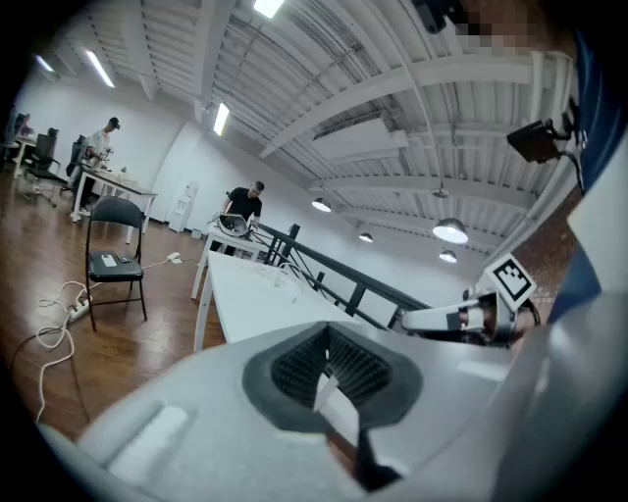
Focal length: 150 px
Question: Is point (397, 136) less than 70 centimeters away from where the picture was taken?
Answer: No.

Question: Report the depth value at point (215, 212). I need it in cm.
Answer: About 321.4 centimeters from the camera.

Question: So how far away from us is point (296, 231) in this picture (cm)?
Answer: About 343.4 centimeters from the camera.

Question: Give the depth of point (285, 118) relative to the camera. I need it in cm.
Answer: Roughly 207.0 centimeters from the viewpoint.

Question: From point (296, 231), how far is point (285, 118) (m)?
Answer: I get 2.354 meters.

